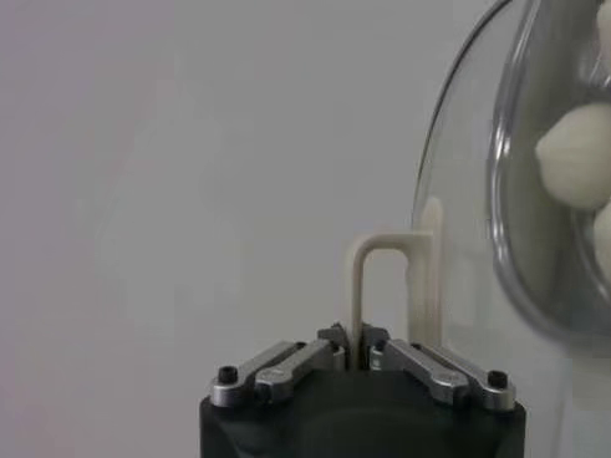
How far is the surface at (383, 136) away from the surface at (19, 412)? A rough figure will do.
Approximately 58 cm
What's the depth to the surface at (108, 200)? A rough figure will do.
Approximately 54 cm
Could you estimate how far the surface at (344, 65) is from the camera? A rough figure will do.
Approximately 53 cm
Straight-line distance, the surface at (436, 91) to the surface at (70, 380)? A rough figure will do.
Approximately 60 cm
